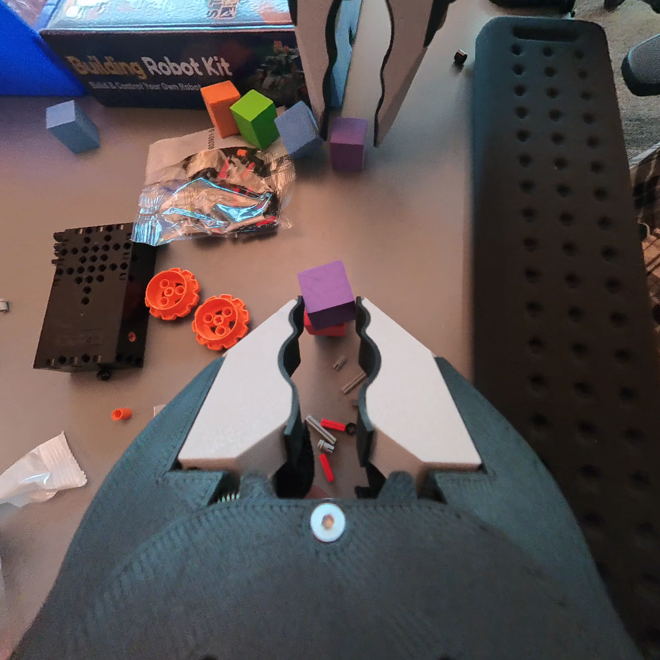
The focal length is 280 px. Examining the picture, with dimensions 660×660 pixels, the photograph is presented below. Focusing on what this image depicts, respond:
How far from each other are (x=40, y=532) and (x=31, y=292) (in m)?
0.175

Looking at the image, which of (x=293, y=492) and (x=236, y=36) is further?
(x=236, y=36)

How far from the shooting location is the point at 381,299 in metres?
0.197

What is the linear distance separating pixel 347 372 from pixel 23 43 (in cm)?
38.0

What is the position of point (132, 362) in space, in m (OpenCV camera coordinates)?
(-0.135, 0.022, 0.189)

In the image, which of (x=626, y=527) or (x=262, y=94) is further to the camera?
(x=262, y=94)

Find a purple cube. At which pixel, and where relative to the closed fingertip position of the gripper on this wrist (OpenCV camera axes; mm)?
(325,293), offset (-3, -3, -12)

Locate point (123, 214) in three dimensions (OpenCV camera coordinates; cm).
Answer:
(-17.5, -9.8, 23.5)

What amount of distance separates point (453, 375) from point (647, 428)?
0.478 feet

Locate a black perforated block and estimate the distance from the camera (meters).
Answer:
(89,296), 0.190 meters

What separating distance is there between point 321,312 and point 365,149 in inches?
6.83

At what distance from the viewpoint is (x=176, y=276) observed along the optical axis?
204 millimetres

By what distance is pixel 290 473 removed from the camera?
0.552 feet

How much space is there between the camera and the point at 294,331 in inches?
4.19

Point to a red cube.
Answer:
(328, 331)

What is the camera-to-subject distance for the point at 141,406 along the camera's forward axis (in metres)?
0.192

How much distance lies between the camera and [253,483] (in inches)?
2.28

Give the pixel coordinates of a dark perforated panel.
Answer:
(557,250)

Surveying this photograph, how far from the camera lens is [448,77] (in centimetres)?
24.4

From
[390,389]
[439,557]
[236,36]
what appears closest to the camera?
[439,557]

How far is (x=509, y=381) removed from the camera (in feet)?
0.515
